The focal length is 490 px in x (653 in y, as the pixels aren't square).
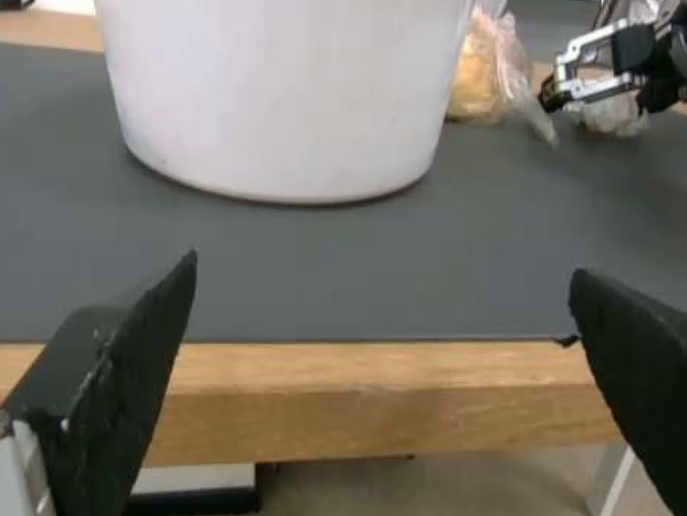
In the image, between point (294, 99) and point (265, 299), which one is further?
point (294, 99)

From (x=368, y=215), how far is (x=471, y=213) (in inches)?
2.26

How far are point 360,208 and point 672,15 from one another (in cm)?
27.3

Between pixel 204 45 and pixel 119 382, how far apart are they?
138mm

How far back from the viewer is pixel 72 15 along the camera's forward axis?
650 millimetres

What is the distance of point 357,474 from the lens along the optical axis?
1170mm

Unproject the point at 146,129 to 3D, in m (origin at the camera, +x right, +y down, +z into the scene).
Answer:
(-0.093, -0.046, 0.233)

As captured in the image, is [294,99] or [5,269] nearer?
[5,269]

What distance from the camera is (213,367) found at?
145 millimetres

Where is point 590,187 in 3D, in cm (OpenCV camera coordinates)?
(15.7, -3.3, 30.8)

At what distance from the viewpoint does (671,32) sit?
13.72 inches

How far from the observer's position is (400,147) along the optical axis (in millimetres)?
240

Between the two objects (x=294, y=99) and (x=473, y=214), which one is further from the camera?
(x=473, y=214)

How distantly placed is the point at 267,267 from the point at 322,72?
0.064 metres

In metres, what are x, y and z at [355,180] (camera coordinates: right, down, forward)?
(0.006, -0.027, 0.232)

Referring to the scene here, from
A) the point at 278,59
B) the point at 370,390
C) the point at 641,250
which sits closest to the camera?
the point at 370,390

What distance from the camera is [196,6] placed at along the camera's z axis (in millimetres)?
191

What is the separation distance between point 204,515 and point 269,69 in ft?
3.314

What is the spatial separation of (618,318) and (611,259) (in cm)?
13.9

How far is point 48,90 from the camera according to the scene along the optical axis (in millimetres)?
341

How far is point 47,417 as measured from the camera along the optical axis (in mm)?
73

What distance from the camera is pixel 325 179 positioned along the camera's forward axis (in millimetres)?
226

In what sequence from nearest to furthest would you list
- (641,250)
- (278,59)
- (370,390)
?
(370,390), (278,59), (641,250)
